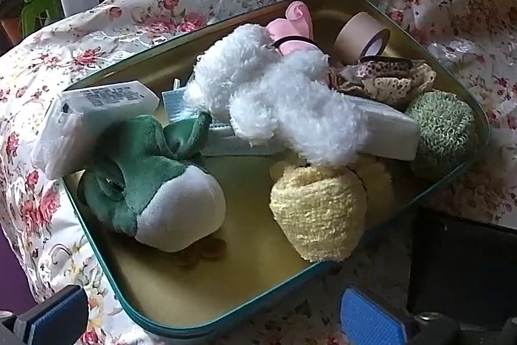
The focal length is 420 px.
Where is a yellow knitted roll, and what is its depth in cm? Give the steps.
Position in the image: (317, 208)
Edge pixels: (314, 262), (320, 165)
Span in pixels = sqrt((320 - 314)^2 + (262 - 165)^2) = 97 px
Real span: about 5.0 cm
Depth = focal length * real span / span in pixels = 420 * 5.0 / 97 = 21.6 cm
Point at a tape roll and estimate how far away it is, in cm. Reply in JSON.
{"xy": [363, 36], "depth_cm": 30.1}
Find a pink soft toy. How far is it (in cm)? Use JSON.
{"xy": [295, 25], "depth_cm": 30.2}
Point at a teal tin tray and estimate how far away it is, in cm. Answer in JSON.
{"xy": [213, 322], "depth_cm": 19.8}
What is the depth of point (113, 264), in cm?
24.8
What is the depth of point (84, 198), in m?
0.240
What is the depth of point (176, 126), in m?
0.254
